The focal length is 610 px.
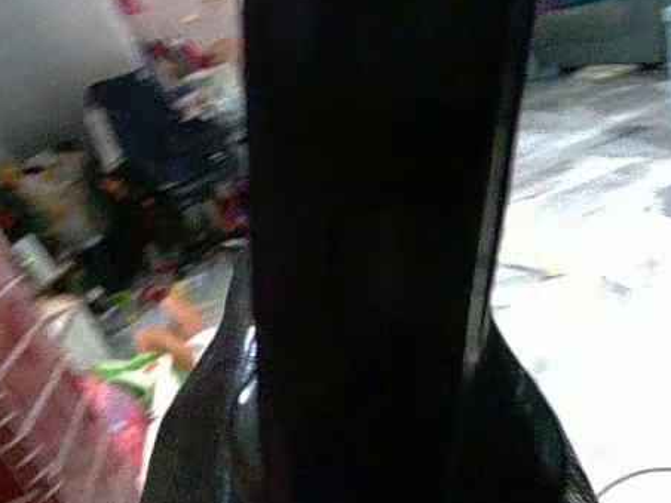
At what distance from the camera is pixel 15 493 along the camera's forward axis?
0.521 meters

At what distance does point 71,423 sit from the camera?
60.1cm

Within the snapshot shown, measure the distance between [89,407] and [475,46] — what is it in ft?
2.277

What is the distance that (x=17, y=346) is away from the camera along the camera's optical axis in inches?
21.88

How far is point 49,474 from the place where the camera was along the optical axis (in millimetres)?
524

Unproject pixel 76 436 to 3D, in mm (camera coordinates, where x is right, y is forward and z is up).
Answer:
(-262, 595, -187)

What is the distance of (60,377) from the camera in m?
0.619

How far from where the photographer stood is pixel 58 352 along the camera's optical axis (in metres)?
0.639

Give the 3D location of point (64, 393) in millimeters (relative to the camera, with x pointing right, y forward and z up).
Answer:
(-282, 614, -148)

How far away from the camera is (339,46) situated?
58 millimetres

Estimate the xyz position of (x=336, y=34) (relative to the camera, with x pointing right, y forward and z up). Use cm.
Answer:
(0.0, 5.8, 2.1)

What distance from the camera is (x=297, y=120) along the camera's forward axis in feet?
0.200

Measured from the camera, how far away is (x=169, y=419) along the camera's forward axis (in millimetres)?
74
